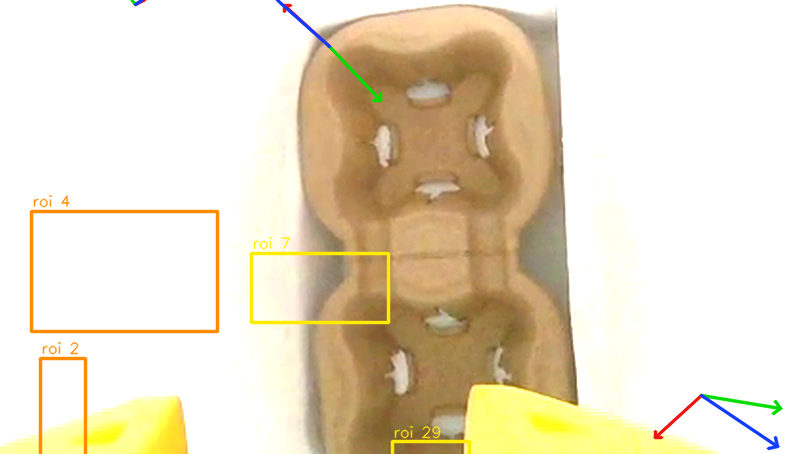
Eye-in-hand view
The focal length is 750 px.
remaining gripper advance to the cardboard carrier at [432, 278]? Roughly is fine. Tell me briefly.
Something like 20 cm.
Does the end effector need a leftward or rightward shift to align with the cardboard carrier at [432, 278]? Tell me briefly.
I'm going with right.
